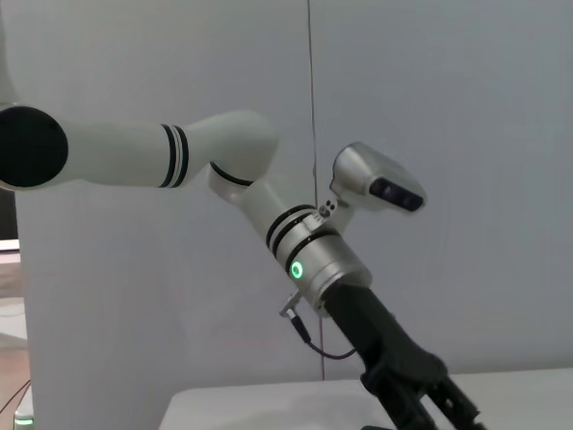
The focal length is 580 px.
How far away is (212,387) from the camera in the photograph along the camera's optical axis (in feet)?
2.398

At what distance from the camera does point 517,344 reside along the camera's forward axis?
767 millimetres

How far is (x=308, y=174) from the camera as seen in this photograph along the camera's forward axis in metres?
0.727

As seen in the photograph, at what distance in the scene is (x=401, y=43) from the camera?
28.47 inches

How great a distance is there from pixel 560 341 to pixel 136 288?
0.549 m

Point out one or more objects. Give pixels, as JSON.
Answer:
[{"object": "lit green ring", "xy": [298, 271]}]

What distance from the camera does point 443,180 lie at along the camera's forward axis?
0.745 metres

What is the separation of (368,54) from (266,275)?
0.988 feet

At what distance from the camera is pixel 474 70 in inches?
28.99

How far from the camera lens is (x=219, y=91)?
2.326 feet

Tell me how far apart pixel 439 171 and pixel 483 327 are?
0.212 metres

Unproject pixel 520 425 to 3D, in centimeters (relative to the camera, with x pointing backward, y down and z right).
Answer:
(-59.7, 21.3, 23.6)

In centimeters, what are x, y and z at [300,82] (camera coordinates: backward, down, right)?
(-71.4, -16.2, 1.8)

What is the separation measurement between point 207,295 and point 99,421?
0.205 m

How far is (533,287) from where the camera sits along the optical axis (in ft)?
2.501
